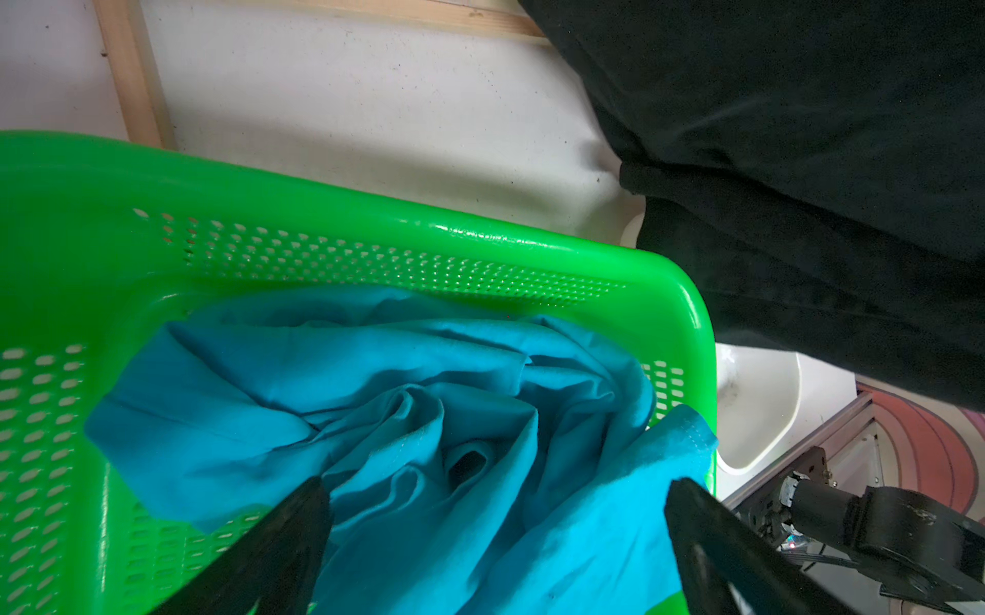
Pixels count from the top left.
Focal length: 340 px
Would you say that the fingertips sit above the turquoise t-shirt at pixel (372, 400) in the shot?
No.

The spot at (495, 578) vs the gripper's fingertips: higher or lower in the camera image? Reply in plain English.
In the camera image, the spot at (495, 578) appears lower than the gripper's fingertips.

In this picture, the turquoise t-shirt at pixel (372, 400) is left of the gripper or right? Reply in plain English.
Should be left.

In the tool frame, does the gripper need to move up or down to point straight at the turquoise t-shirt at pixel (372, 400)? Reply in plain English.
Move the gripper down.

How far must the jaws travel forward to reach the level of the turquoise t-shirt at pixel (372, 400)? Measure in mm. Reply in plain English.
Around 67 mm to go.

